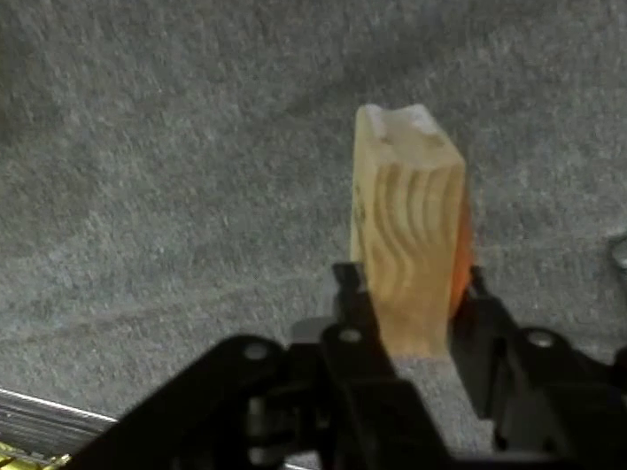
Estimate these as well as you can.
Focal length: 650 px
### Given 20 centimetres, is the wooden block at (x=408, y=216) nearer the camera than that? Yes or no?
yes

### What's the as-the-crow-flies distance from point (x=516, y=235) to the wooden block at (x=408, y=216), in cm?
12.9 centimetres

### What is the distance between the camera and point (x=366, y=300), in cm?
14.7 centimetres

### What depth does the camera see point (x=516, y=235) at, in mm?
269 millimetres

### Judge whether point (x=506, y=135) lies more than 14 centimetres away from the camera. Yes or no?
yes

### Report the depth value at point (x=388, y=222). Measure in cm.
15.6 centimetres

